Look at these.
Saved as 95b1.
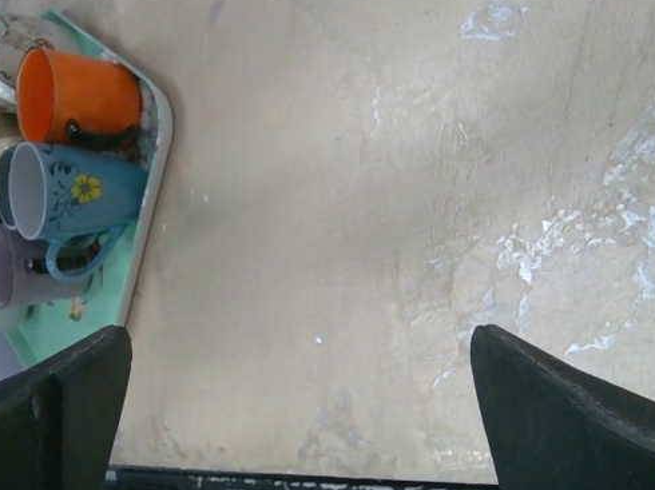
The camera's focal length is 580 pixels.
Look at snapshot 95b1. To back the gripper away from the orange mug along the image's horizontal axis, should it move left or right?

right

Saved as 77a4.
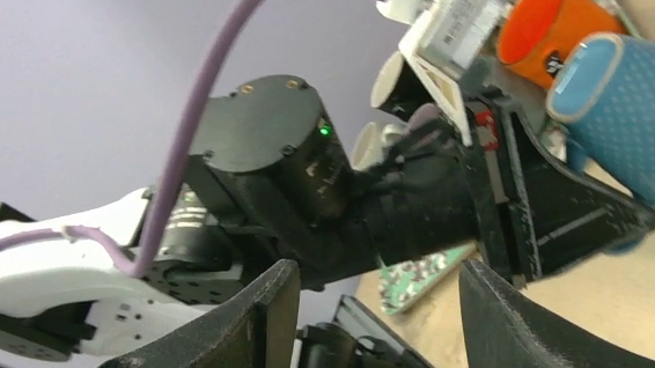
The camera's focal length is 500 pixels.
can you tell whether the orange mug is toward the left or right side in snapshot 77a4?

right

